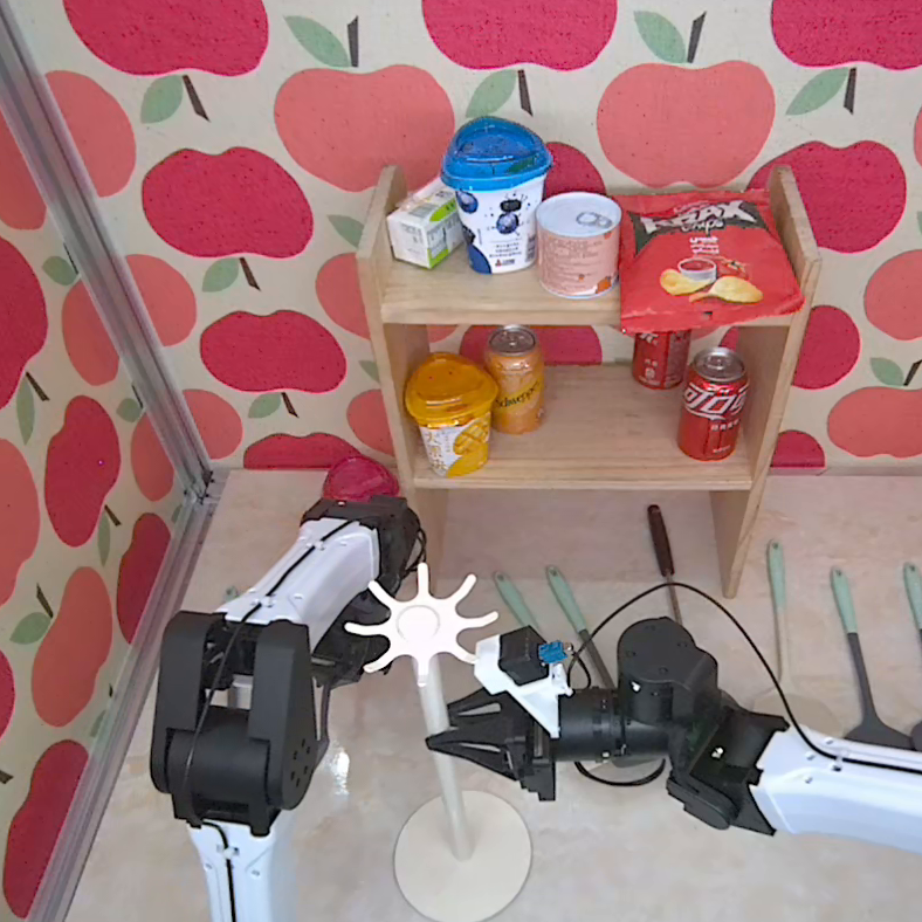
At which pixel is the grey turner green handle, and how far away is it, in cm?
(871, 730), 97.2 cm
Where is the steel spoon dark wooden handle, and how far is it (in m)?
(656, 520), 1.167 m
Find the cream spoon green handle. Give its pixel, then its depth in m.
(776, 571), 1.113 m
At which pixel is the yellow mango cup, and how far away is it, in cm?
(451, 396), 86.6 cm
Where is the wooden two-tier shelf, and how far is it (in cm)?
(601, 428), 98.8 cm
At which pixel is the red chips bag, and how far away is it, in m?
(686, 262), 0.760 m
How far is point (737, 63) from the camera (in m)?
0.867
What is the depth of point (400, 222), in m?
0.786
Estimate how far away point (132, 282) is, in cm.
104.2
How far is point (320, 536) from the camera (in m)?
0.706
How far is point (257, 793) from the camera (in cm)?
55.6
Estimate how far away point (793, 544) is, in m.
1.157
